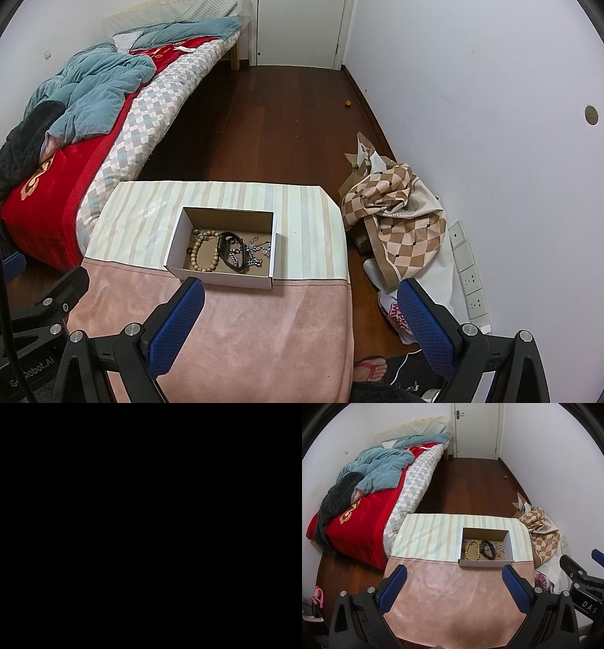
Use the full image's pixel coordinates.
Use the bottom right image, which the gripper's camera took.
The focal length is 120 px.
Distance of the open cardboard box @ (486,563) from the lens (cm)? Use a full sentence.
The open cardboard box @ (486,563) lies at roughly 34.8cm from the camera.
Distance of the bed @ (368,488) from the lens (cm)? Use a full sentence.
The bed @ (368,488) lies at roughly 58.7cm from the camera.
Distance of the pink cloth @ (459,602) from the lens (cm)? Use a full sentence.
The pink cloth @ (459,602) lies at roughly 32.3cm from the camera.
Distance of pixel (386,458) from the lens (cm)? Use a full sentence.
Pixel (386,458) lies at roughly 73.0cm from the camera.
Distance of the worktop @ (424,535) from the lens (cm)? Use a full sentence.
The worktop @ (424,535) lies at roughly 46.7cm from the camera.
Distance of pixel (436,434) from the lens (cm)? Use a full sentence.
Pixel (436,434) lies at roughly 131.7cm from the camera.
